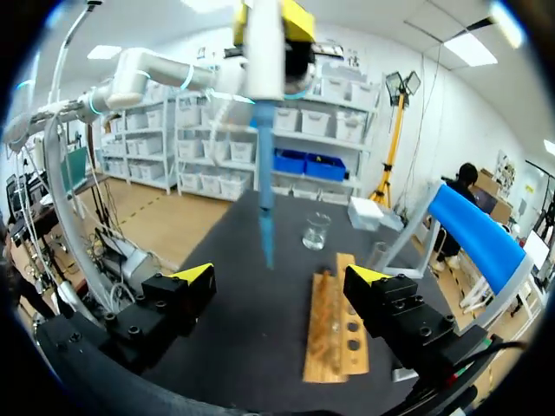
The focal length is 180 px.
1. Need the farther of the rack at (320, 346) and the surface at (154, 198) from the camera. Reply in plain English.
The surface at (154, 198) is deeper.
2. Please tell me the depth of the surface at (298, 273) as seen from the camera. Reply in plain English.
I'd say 40.0 cm.
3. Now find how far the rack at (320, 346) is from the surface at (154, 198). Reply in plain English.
approx 268.5 cm
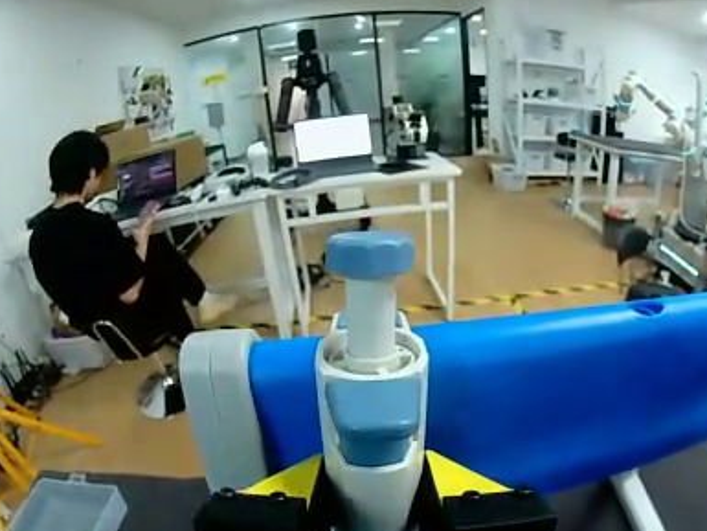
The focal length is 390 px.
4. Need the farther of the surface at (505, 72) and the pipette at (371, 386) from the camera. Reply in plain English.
The surface at (505, 72) is deeper.
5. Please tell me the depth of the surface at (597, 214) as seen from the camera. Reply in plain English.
I'd say 300.4 cm.
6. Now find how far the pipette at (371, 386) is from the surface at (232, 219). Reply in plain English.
approx 397.5 cm
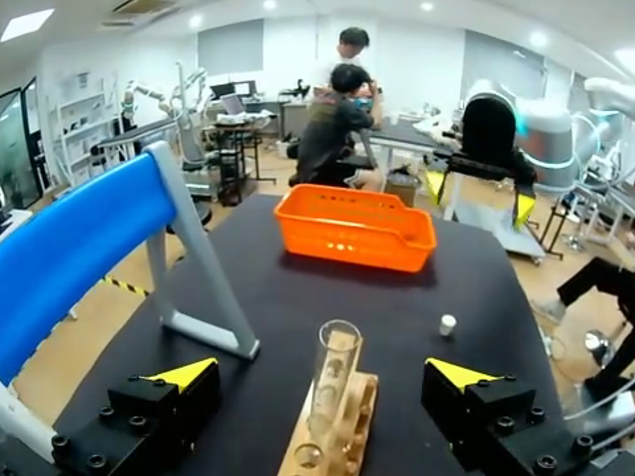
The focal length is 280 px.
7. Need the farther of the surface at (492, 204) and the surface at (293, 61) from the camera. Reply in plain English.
The surface at (293, 61) is deeper.
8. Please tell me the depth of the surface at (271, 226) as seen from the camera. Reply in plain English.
I'd say 62.7 cm.
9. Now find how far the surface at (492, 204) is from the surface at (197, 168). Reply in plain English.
approx 322.7 cm
